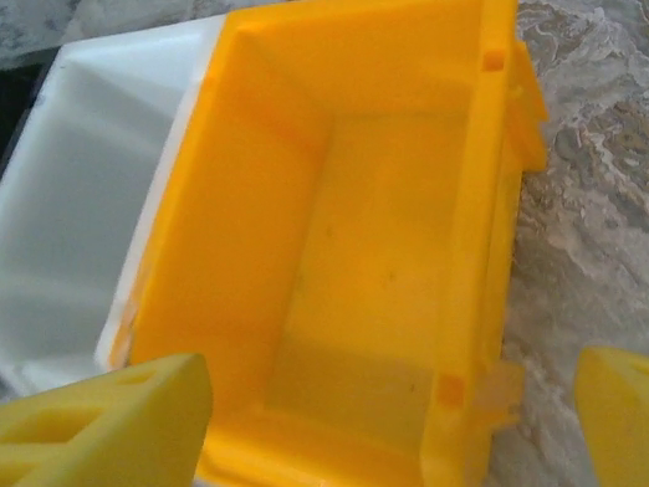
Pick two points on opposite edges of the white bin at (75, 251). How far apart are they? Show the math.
Real size ≈ 18.2 cm
Opposite edges: (11, 388), (132, 33)
Apparent size = sqrt((132 - 11)^2 + (388 - 33)^2) = 375 px
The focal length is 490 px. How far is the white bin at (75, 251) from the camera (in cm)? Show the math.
Depth = focal length * real size / apparent size = 490 * 18.2 / 375 = 23.8 cm
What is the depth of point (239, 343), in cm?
20.2
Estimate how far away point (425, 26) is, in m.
0.17
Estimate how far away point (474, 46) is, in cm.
17.2
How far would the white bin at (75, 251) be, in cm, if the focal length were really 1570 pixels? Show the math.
Depth = focal length * real size / apparent size = 1570 * 18.2 / 375 = 76.2 cm
